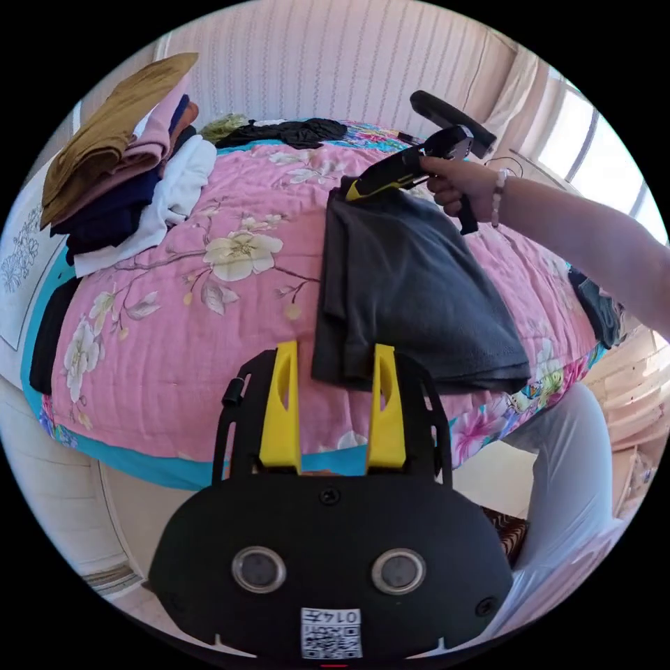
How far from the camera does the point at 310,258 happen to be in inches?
8.61

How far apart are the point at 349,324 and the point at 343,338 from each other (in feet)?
0.042

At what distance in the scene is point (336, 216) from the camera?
234mm

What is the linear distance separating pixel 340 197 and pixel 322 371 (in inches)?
10.27

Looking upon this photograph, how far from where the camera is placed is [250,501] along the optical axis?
42 mm

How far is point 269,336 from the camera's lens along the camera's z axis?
0.584 feet

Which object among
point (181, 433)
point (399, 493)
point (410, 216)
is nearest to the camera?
point (399, 493)

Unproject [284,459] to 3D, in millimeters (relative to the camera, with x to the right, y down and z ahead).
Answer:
(-19, 41, 60)

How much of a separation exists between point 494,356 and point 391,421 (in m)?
0.179

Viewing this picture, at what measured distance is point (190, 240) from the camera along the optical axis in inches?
8.21

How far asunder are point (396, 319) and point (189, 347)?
0.660 feet

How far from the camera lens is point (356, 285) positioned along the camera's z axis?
180mm

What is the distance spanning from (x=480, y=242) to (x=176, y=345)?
503 mm

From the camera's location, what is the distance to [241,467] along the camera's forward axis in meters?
0.056

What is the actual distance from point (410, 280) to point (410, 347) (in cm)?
7.1

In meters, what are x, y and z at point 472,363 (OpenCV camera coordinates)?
(0.134, 0.022, 0.168)

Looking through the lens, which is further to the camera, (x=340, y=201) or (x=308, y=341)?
(x=340, y=201)

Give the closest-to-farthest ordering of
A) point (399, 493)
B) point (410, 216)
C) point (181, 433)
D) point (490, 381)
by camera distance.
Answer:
point (399, 493) < point (181, 433) < point (490, 381) < point (410, 216)

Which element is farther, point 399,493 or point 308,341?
point 308,341

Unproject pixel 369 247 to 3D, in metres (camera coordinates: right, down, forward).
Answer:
(0.035, -0.104, 0.202)

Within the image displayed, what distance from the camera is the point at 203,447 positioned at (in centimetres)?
14.1

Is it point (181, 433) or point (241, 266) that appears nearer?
point (181, 433)

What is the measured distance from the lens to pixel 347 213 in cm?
23.2
